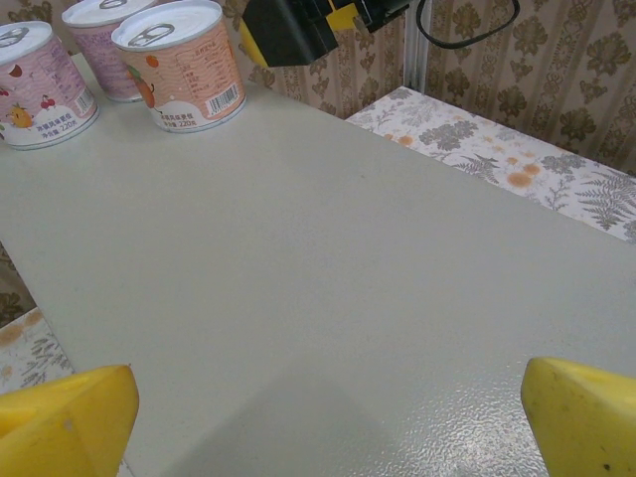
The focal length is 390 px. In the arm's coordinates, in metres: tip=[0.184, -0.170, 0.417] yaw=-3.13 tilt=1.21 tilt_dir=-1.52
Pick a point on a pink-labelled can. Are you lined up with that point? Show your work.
Pink-labelled can: pixel (47, 101)
Where the gripper would land if lowered vertically: (345, 446)
Error right in the image ≈ -0.199 m
Error up in the image ≈ 0.220 m
Image right, in the arm's axes = (cos(yaw), sin(yaw)) = (cos(-3.13), sin(-3.13)) = (-1.000, -0.012)
Image up, in the arm's axes = (-sin(yaw), cos(yaw)) = (0.012, -1.000)
Move = error right * image right + error up * image up = -0.199 * (-1.000, -0.012) + 0.220 * (0.012, -1.000) = (0.202, -0.218) m
Target = tip + move = (0.184, -0.170) + (0.202, -0.218) = (0.386, -0.388) m
Length of the move = sqrt(0.202^2 + (-0.218)^2) = 0.297 m
Lined up (within 0.02 m)? 0.297 >= 0.02, so no
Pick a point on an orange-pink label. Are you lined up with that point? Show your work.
Orange-pink label: pixel (189, 83)
Where the gripper would land if lowered vertically: (345, 446)
Error right in the image ≈ -0.091 m
Error up in the image ≈ 0.213 m
Image right, in the arm's axes = (cos(yaw), sin(yaw)) = (cos(-3.13), sin(-3.13)) = (-1.000, -0.012)
Image up, in the arm's axes = (-sin(yaw), cos(yaw)) = (0.012, -1.000)
Move = error right * image right + error up * image up = -0.091 * (-1.000, -0.012) + 0.213 * (0.012, -1.000) = (0.094, -0.212) m
Target = tip + move = (0.184, -0.170) + (0.094, -0.212) = (0.278, -0.382) m
Length of the move = sqrt(0.094^2 + (-0.212)^2) = 0.232 m
Lined up (within 0.02 m)? 0.232 >= 0.02, so no
